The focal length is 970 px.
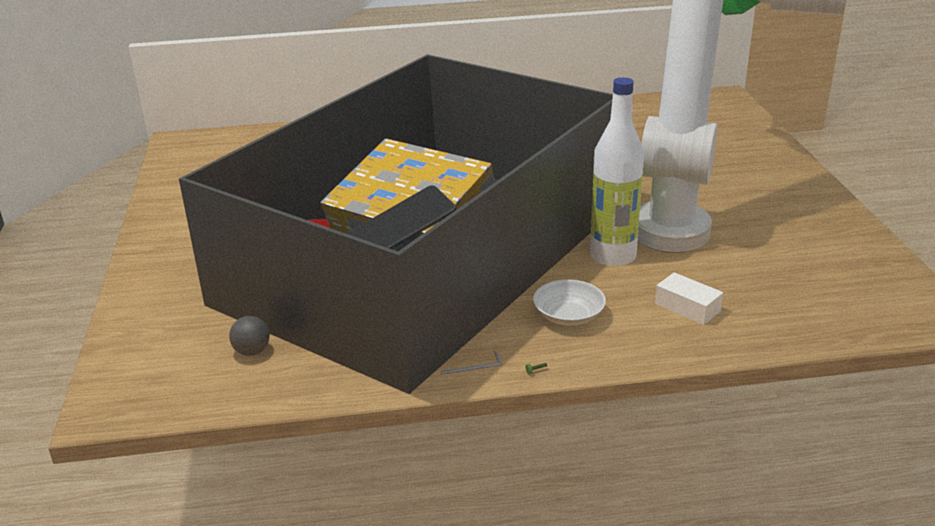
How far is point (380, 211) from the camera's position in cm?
140.0

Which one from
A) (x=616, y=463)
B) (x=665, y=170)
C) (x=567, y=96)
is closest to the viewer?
(x=665, y=170)

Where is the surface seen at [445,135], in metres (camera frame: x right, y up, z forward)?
(-0.041, 0.244, 1.870)

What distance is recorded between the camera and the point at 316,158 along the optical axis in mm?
1626

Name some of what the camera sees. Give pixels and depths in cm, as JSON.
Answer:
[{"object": "bottle", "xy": [617, 183], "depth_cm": 150.1}, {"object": "ball", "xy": [249, 335], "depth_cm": 136.5}]

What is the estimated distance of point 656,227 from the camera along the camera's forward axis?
161.1cm

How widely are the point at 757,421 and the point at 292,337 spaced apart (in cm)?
156.3

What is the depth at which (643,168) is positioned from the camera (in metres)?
1.564

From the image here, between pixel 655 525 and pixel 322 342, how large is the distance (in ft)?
3.946

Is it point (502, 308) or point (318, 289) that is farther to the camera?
point (502, 308)

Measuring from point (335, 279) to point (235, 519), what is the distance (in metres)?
1.238

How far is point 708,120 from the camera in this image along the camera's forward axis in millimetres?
2062

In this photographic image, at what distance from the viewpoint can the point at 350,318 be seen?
1313 millimetres

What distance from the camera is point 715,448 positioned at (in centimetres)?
248.0

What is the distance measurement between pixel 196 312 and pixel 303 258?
0.281 m

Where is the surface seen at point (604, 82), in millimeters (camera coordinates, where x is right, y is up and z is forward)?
(305, 401, 2174)

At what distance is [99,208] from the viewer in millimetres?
3679

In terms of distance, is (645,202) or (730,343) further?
(645,202)
